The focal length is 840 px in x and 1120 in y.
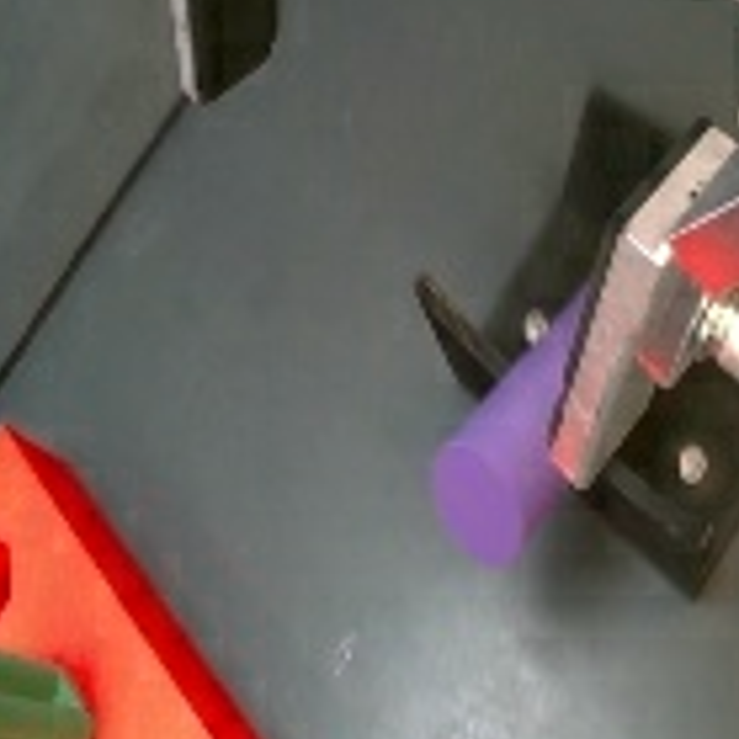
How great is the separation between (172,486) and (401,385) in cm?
12.0

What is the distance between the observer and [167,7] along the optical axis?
45.6 cm

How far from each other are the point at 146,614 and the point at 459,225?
0.642ft

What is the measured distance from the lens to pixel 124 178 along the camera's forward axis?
462mm

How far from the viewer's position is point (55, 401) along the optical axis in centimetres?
44.4

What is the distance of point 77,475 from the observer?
1.388ft

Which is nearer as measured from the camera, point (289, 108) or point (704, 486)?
point (704, 486)

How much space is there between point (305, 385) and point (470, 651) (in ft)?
0.403

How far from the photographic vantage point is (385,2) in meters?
0.447

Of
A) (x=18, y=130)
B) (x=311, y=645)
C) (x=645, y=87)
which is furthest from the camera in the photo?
(x=18, y=130)

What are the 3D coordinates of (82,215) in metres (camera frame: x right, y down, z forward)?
(-0.160, -0.064, 0.457)

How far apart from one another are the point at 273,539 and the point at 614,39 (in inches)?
9.36

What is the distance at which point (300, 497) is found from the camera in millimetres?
385

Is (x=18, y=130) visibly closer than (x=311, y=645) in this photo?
No

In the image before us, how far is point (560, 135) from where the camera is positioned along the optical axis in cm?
39.4

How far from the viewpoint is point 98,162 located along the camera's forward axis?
45.6 cm

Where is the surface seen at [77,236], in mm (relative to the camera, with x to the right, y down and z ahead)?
(-163, -55, 458)

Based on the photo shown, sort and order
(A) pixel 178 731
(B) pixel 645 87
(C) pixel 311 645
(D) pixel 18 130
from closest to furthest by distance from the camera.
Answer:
(A) pixel 178 731
(C) pixel 311 645
(B) pixel 645 87
(D) pixel 18 130

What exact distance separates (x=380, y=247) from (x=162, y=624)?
168mm

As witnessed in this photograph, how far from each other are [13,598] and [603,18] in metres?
0.339

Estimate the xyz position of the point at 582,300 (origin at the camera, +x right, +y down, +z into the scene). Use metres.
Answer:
(0.073, -0.018, 0.291)

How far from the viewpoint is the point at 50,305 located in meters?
0.463

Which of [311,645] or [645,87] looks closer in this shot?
[311,645]
